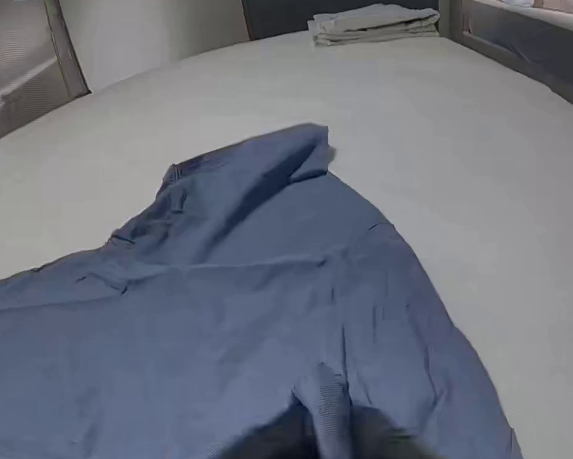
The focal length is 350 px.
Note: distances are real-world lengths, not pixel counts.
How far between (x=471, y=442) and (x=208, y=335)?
0.15 meters

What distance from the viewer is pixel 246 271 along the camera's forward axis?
0.23 metres

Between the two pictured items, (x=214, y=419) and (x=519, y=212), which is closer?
(x=214, y=419)

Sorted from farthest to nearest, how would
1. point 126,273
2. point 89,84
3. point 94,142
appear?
point 89,84, point 94,142, point 126,273

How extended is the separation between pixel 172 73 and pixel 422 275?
35.89 inches

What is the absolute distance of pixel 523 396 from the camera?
0.13 metres

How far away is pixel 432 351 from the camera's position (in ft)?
0.50

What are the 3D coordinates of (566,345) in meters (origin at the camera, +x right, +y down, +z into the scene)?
(0.149, 0.061, 0.138)

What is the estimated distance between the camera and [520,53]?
58.79 inches

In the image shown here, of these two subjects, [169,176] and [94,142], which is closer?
[169,176]

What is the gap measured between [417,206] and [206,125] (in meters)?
0.33

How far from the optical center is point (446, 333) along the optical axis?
159 mm

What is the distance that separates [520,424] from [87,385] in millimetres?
243

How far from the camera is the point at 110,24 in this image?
216.3 cm

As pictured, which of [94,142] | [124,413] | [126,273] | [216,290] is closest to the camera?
[124,413]

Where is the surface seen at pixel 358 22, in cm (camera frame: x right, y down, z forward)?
(14.9, -48.0, 70.7)

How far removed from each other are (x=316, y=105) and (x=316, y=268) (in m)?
0.29

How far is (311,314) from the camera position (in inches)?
7.49

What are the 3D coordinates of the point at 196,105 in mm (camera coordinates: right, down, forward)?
(-153, -206, 553)

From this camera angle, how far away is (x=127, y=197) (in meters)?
0.36

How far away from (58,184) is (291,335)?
1.517ft

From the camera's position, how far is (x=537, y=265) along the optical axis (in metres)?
0.18

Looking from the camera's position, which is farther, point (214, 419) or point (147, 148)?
point (147, 148)
